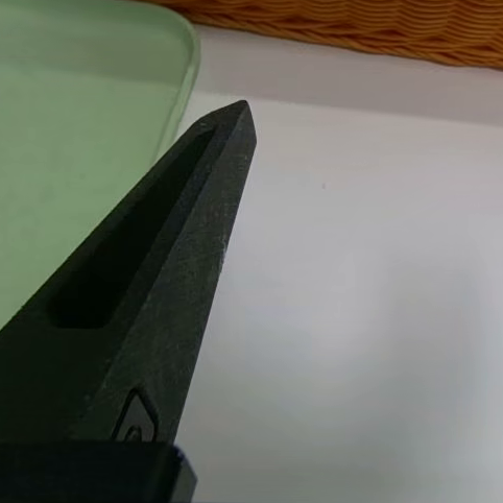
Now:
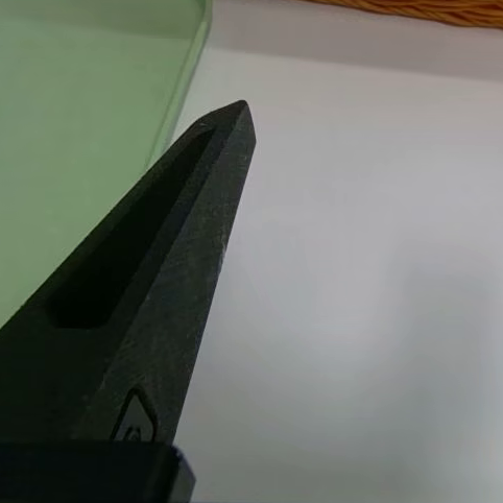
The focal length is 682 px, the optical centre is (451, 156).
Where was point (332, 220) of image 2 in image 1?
[321, 274]
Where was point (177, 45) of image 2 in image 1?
[165, 90]
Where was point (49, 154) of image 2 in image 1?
[32, 209]
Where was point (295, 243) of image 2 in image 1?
[284, 300]
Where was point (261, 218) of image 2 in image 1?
[249, 273]
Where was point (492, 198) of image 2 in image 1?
[483, 248]
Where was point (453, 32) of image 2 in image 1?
[444, 72]
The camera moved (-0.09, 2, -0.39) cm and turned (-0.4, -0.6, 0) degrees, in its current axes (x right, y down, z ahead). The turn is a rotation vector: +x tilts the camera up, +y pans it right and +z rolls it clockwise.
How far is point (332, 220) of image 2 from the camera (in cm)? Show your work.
In image 1: (321, 274)
Lens distortion: small
With the camera's turn undone = (321, 274) rotated by (0.4, 0.6, 0) degrees = (329, 269)
Disparity in y = 269 - 220 = 49 px
Pixels from centre = 269 - 156 = 113 px
Depth = (focal length · move down - pixels from centre · move ahead) / disparity = (682 · 2 - 113 · (-0.39)) / 49 = (1364 - (-44.07)) / 49 = 1408.07 / 49 = 28.7 cm
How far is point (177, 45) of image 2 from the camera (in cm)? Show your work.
In image 1: (165, 90)
Lens distortion: small
With the camera's turn undone = (165, 90) rotated by (0.4, 0.6, 0) degrees = (173, 85)
Disparity in y = 85 - 45 = 40 px
Pixels from centre = 85 - 156 = -71 px
Depth = (focal length · move down - pixels from centre · move ahead) / disparity = (682 · 2 - (-71) · (-0.39)) / 40 = (1364 - 27.69) / 40 = 1336.31 / 40 = 33.4 cm
